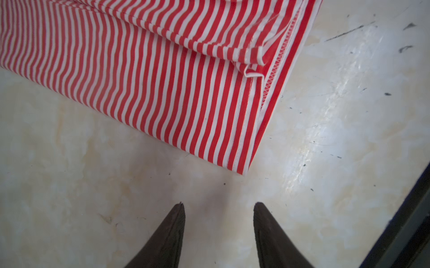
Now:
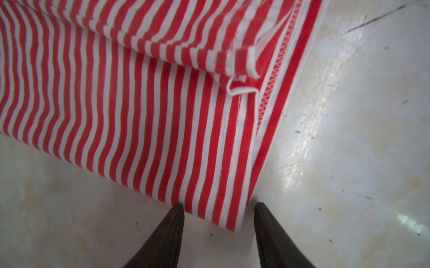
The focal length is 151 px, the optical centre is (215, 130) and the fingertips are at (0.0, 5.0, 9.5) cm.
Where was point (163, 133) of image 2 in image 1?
[195, 106]
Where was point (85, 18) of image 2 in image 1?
[155, 25]
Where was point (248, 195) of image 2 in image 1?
[254, 148]
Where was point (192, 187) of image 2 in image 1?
[214, 143]
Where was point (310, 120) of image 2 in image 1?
[299, 100]
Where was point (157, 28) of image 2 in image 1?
[201, 33]
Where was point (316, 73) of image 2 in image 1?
[304, 67]
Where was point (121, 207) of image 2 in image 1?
[158, 160]
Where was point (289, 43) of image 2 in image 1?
[286, 46]
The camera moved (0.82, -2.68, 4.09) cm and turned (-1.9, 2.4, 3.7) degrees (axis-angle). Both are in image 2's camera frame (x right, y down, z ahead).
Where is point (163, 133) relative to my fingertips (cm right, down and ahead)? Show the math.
Same point in image 1: (195, 106)
Lens distortion: small, but non-square pixels can throw off triangulation
Depth by eye ≈ 10.0 cm
Right of the camera = (x − centre x) × depth ÷ focal length = (163 − 215) × 10.0 ÷ 151 = -3.4 cm
Down from the camera = (y − centre y) × depth ÷ focal length = (133 − 130) × 10.0 ÷ 151 = 0.2 cm
From the fingertips = (right, down, depth) − fingertips = (-3.4, 0.2, 10.0) − (0.0, 5.0, 9.5) = (-3.4, -4.8, 0.5) cm
Between the fingers? no
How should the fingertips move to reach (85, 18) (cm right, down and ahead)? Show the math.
Same point in image 1: (155, 25)
Lens distortion: small
Corrected for the turn = (155, 25) rotated by (1.9, -2.4, -3.7) degrees = (139, 20)
Shift in x = 139 − 85 = 54 px
Pixels from centre = 139 − 215 = -76 px
Depth = (focal length × move right − pixels from centre × move ahead) ÷ shift = (151 × 0.82 − (-76) × 4.09) ÷ 54 = (123.82 − (-310.84)) ÷ 54 = 434.66 ÷ 54 = 8.0 cm
Right of the camera ≈ -6.9 cm
Down from the camera ≈ -5.7 cm
From the fingertips = (right, down, depth) − fingertips = (-6.9, -5.7, 8.0) − (0.0, 5.0, 9.5) = (-6.9, -10.7, -1.5) cm
Between the fingers? no
